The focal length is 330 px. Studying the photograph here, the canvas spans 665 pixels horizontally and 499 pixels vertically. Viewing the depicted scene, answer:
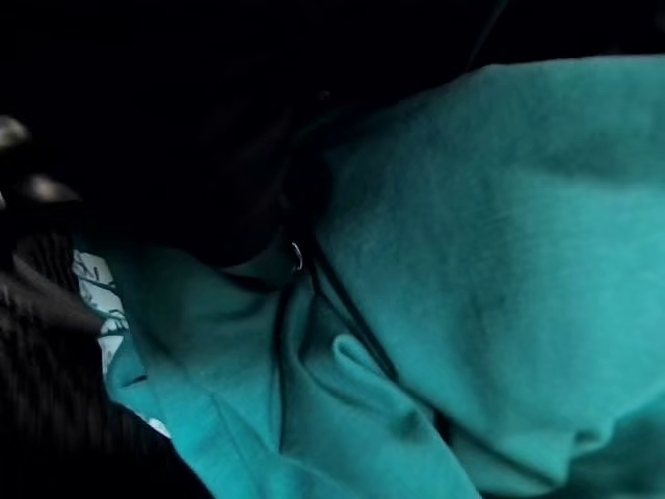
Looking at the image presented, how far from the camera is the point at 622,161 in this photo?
0.056 m

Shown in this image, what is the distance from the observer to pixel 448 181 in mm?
63

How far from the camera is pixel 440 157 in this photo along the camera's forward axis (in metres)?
0.063

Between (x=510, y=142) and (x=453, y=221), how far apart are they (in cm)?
1.6

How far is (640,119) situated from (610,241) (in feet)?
0.071

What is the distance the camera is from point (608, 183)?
0.059 m

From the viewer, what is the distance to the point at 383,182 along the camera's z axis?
0.235ft

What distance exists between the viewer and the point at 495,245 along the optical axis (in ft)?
0.201

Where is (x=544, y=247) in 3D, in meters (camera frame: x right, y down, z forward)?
(0.042, -0.003, 0.060)

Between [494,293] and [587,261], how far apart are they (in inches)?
0.70

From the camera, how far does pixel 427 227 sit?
0.067 metres

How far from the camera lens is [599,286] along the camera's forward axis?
0.195ft

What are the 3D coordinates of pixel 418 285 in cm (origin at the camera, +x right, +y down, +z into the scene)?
(2.2, 0.4, 6.9)

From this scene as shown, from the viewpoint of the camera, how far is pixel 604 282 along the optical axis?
0.196ft

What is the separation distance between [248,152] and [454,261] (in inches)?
1.74

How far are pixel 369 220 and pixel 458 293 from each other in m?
0.024

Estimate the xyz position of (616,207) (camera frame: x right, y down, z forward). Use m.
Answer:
(0.056, -0.010, 0.060)
